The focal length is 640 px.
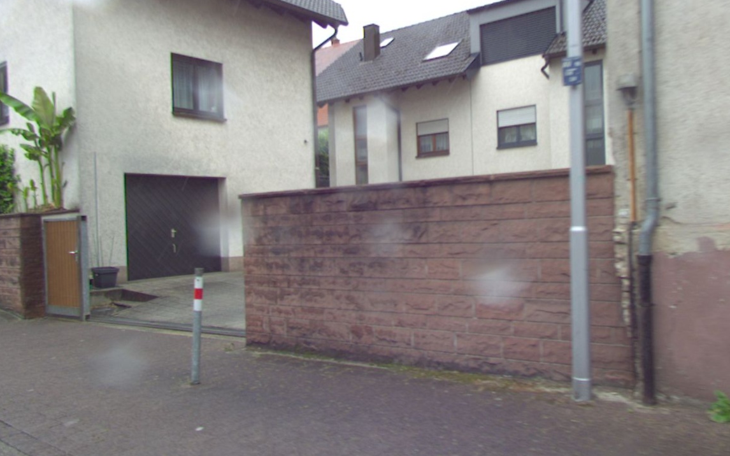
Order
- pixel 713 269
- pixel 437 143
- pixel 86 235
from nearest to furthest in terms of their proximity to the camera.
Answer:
pixel 713 269 < pixel 86 235 < pixel 437 143

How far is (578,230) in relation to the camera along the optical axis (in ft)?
15.0

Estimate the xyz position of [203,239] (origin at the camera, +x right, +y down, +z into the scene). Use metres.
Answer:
(-3.62, 0.25, 14.45)

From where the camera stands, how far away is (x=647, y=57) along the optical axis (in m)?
4.46

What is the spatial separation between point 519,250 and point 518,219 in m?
0.25

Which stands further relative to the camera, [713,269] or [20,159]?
[20,159]

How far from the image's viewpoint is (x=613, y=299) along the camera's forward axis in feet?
15.6

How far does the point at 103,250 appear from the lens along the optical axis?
1233cm

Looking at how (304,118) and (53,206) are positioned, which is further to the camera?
(304,118)

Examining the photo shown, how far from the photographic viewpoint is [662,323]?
14.4 feet

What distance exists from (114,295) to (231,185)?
12.7ft

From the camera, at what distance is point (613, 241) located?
475 cm

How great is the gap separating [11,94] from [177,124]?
4343mm

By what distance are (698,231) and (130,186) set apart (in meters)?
11.3

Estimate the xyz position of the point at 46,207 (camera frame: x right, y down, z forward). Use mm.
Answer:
(-6077, -376, 12341)

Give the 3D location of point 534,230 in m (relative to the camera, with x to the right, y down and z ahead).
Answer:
(1.38, 0.02, 5.13)

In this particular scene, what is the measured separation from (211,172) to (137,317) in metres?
4.69

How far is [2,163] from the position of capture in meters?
13.9

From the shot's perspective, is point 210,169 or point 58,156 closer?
point 58,156

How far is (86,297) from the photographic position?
10163 mm

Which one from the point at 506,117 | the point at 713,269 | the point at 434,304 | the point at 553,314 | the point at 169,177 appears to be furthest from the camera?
the point at 506,117

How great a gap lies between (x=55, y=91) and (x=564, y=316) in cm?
1112

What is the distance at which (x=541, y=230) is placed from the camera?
5.08 meters
